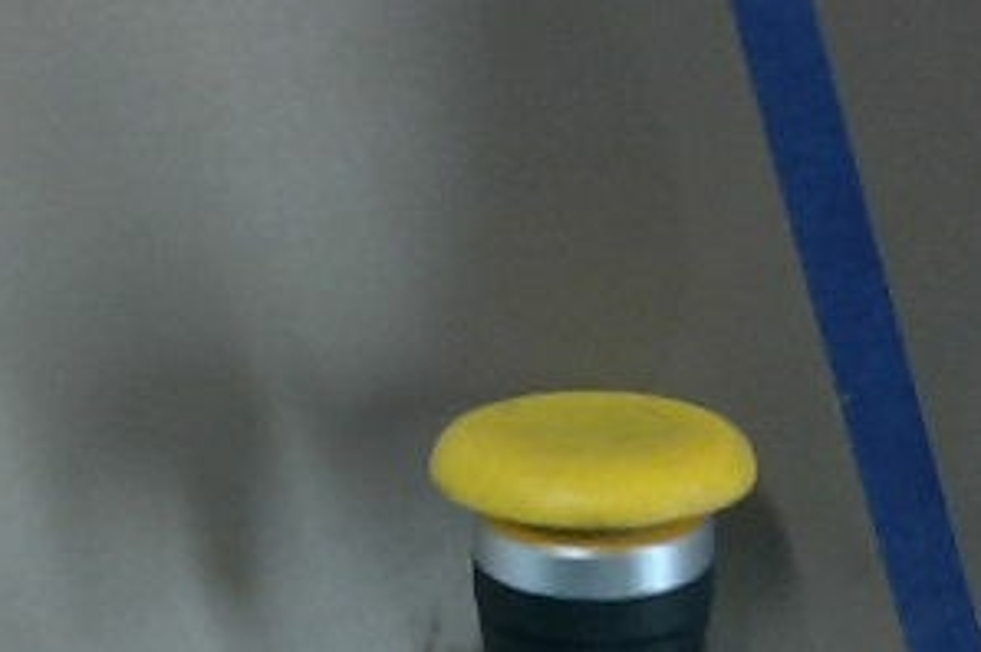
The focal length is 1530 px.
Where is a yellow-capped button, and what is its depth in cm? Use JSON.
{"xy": [567, 459], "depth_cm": 16.6}
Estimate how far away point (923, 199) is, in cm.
19.0
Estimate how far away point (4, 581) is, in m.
0.202
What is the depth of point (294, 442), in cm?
19.8
